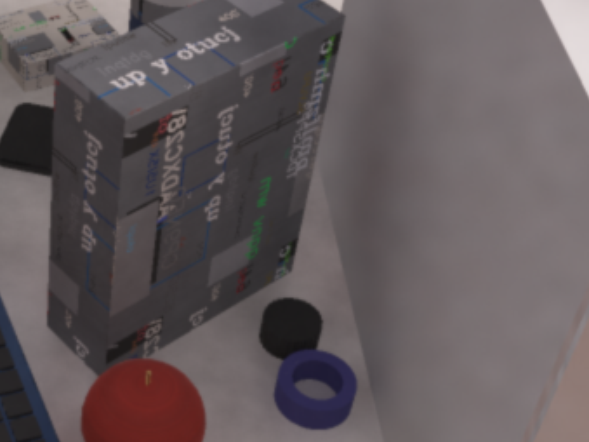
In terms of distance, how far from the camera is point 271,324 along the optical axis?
86.4 cm

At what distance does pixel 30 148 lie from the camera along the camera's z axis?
0.974 m

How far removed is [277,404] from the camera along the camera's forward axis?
83.9 centimetres

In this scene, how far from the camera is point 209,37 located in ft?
2.465

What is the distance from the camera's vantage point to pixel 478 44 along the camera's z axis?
0.675 m

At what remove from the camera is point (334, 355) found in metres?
0.854

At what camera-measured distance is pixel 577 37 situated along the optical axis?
57.9 centimetres

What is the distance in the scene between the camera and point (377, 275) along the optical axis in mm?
851
